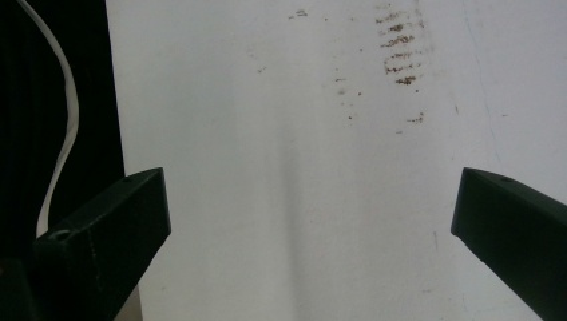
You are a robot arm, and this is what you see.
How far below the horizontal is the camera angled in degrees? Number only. 86
